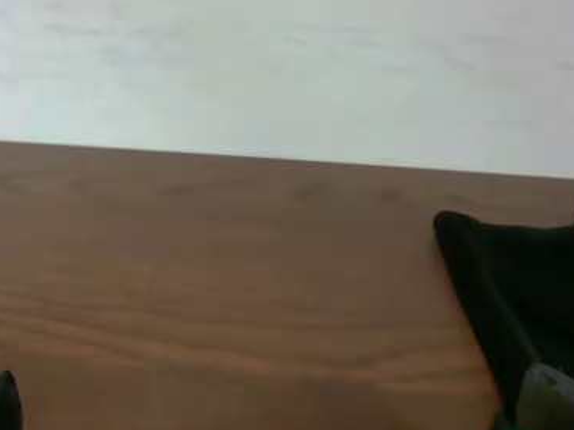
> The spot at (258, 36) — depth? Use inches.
22.0 in
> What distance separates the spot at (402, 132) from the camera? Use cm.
60.5 cm
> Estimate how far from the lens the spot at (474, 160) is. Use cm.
61.8 cm
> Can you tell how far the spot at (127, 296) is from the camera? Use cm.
38.0 cm
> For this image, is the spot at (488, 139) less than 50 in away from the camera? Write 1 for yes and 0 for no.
1
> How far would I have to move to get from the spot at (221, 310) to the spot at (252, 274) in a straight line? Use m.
0.052 m
